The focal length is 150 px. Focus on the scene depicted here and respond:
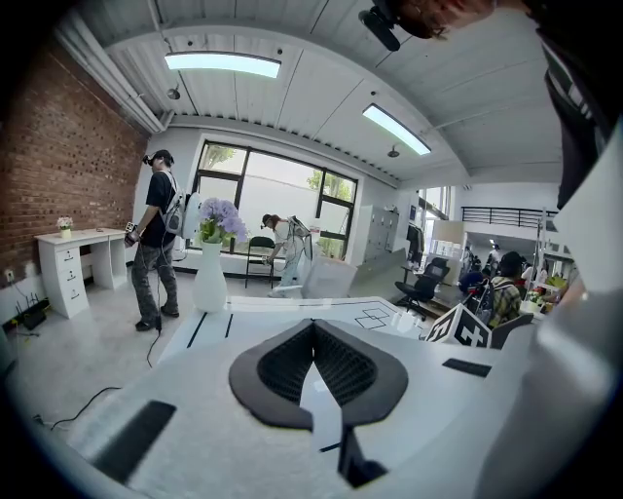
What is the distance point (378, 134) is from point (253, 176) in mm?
2420

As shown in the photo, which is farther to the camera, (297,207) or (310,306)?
(297,207)

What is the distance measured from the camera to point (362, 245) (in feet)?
10.116

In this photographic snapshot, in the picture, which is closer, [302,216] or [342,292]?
[342,292]

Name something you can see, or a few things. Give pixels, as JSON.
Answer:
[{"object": "windows", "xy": [278, 201]}]

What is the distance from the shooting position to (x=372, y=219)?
9.619 ft

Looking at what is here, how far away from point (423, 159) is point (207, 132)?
13.553 feet

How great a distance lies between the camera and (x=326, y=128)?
6.874ft

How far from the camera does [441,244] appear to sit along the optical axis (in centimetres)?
357.1

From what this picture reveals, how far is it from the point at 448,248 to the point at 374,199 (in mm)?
2687

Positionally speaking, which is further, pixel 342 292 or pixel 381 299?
pixel 342 292

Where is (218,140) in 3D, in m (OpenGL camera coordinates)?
(-1.794, 2.062, -2.198)

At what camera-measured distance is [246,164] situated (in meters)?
2.533

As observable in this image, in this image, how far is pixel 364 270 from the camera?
283.2 centimetres

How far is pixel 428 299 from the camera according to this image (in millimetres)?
1913

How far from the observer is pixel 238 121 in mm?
1991

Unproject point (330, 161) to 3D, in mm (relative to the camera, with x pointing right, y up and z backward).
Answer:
(410, 1832, -2862)

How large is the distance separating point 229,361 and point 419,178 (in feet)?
14.196
